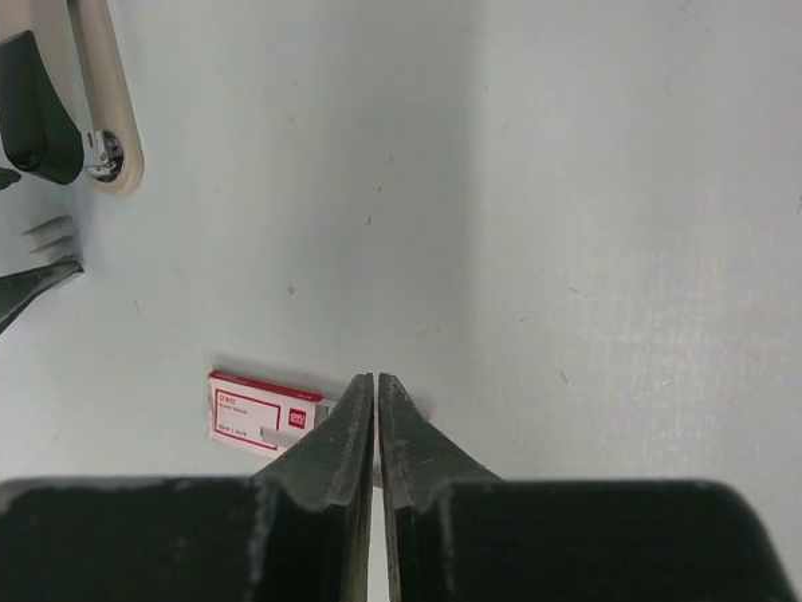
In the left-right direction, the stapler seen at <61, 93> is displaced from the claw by 0.154 m left.
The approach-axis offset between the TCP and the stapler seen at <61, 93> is 0.166 m.
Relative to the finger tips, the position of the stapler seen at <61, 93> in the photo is higher.
